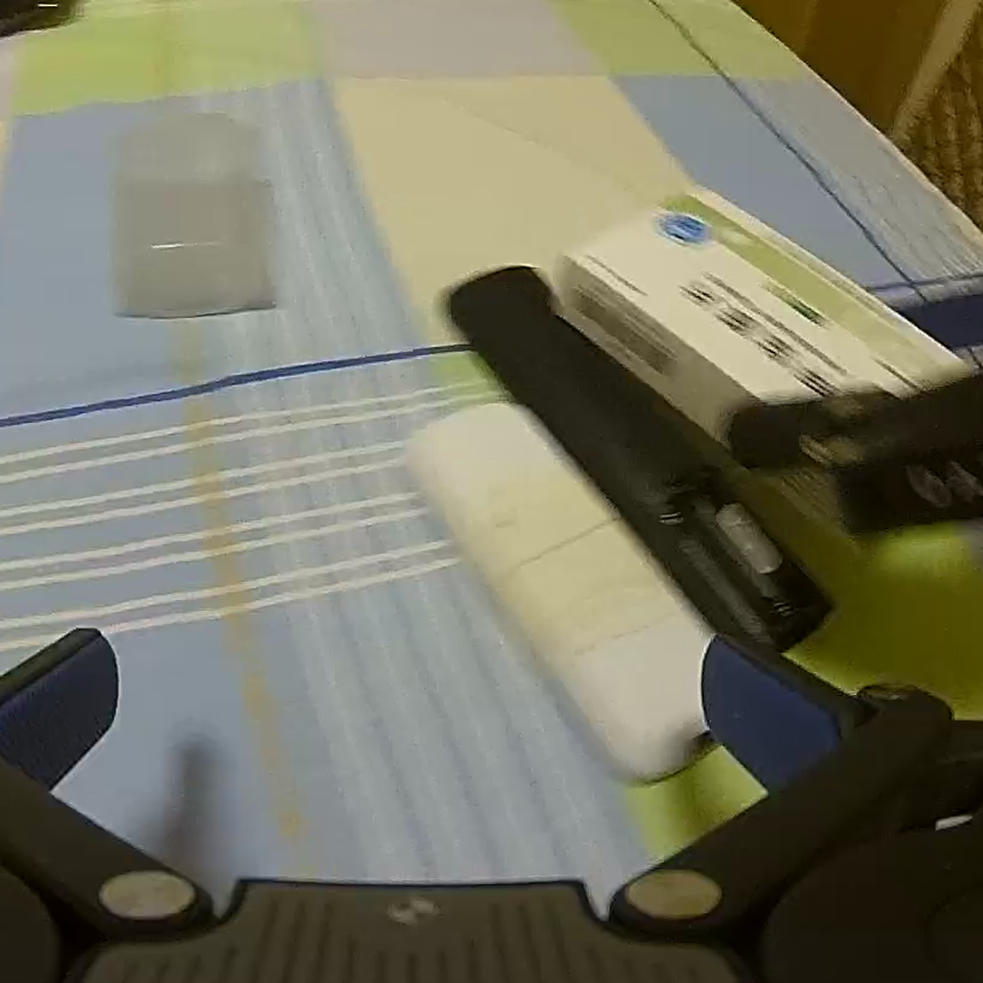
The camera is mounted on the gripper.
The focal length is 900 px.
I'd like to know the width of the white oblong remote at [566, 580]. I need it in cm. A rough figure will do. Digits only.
4
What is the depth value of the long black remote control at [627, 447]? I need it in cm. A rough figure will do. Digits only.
25
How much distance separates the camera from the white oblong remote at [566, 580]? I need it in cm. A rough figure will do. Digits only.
21
